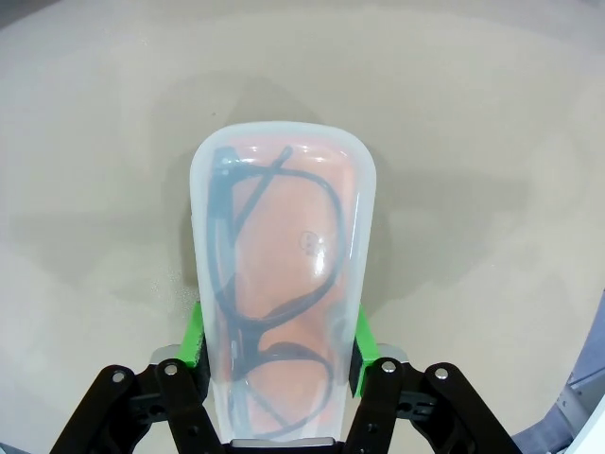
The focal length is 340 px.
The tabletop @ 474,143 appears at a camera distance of 132 millimetres.
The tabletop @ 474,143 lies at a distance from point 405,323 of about 92 millimetres.
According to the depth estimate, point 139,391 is 90 millimetres from the camera.
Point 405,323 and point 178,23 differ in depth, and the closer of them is point 178,23.
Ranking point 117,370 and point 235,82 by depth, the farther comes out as point 235,82.
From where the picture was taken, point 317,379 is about 127 millimetres away.
